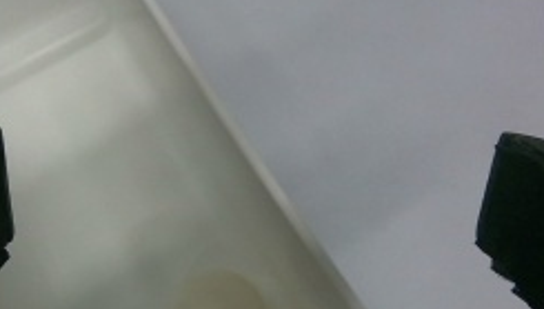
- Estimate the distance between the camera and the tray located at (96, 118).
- Roughly 229 millimetres.
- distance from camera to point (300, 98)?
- Around 240 millimetres.
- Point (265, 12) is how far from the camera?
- Close to 254 millimetres.
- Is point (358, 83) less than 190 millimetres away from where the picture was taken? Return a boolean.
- false
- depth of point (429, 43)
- Maybe 255 millimetres.
